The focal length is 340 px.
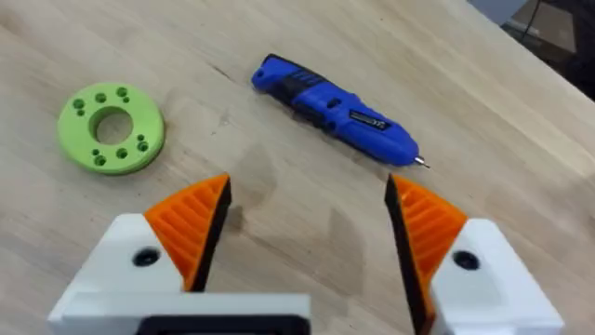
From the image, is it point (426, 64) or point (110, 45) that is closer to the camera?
point (110, 45)

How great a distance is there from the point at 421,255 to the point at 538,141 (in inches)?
17.89

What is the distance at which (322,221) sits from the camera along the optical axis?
37.7 centimetres

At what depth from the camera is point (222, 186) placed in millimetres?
153

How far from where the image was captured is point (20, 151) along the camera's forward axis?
1.022 feet

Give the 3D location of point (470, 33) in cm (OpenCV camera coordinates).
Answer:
(23.1, -17.7, 46.3)

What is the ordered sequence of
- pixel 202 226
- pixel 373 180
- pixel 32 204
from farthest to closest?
pixel 373 180
pixel 32 204
pixel 202 226

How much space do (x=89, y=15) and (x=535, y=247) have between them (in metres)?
0.594

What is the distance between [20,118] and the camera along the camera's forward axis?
1.036ft

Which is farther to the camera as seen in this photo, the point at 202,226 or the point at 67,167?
the point at 67,167

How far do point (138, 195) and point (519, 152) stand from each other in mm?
472

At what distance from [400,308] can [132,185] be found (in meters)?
0.317

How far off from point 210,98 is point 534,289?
33.6 centimetres

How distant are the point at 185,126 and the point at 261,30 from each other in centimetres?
14.4

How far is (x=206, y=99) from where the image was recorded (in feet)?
1.207

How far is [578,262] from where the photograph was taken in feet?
1.508

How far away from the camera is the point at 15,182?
1.006 feet

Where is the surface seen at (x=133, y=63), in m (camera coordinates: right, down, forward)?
(-0.174, -0.103, 0.352)

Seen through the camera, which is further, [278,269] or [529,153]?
[529,153]

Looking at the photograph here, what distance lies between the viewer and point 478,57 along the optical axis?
462 mm

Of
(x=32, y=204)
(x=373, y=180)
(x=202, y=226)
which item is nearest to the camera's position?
(x=202, y=226)

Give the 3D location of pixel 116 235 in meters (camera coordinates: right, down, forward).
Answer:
(-0.056, 0.022, 0.104)

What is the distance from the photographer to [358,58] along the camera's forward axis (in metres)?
0.423
